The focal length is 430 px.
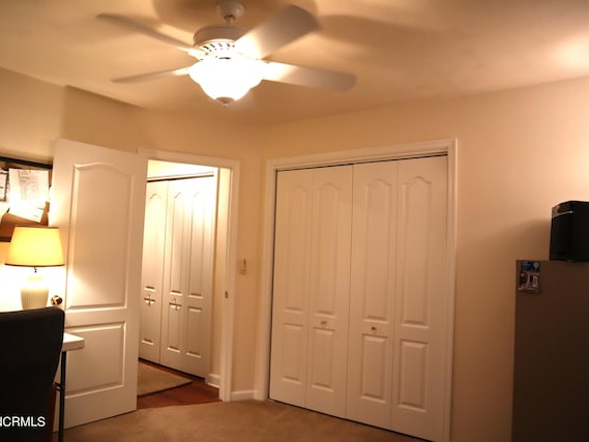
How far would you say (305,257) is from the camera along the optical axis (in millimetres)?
3746

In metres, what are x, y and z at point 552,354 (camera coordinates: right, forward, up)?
(1.36, 2.31, -0.70)

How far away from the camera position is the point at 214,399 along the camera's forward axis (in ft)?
12.6

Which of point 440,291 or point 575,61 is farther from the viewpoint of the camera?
point 440,291

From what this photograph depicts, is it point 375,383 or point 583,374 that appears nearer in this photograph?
point 583,374

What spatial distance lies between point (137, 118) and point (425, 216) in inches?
96.1

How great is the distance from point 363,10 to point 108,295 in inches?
103

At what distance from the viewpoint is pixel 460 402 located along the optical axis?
2.98 meters

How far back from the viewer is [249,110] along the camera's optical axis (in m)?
3.55

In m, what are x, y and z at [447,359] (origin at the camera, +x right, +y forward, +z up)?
(1.06, 3.02, -0.96)

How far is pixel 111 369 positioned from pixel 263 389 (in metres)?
1.31

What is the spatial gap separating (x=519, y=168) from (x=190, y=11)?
7.32 ft

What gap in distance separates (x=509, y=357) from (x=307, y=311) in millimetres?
1548

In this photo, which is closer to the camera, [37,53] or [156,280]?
[37,53]

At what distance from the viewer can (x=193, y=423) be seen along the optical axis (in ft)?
10.7

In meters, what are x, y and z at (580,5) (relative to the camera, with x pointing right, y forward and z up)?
(1.24, 1.90, 0.93)

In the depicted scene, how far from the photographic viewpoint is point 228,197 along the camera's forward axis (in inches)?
155

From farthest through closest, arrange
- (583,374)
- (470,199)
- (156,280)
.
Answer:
(156,280), (470,199), (583,374)

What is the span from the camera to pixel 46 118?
3.04 metres

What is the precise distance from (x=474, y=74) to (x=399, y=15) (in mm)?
909

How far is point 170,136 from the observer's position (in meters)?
3.70

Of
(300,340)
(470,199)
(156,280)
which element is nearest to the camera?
(470,199)

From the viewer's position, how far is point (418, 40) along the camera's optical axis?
2.29m
